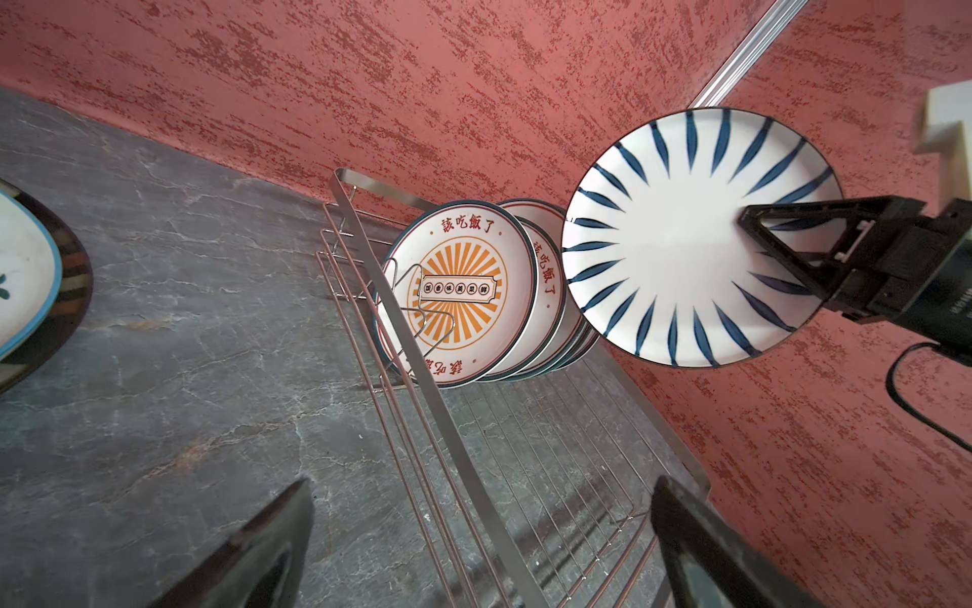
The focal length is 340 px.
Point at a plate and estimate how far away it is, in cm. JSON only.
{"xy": [676, 286], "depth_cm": 28.9}
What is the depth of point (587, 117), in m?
0.65
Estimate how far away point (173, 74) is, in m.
0.37
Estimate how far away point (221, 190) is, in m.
0.38
